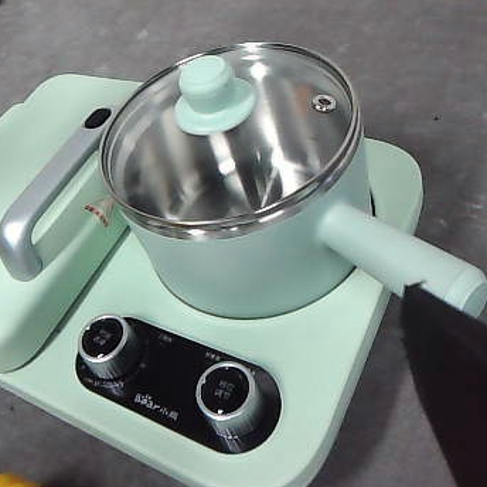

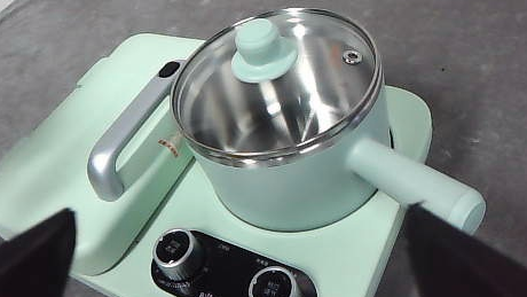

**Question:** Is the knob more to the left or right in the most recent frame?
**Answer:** left

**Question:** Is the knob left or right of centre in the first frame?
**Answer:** left

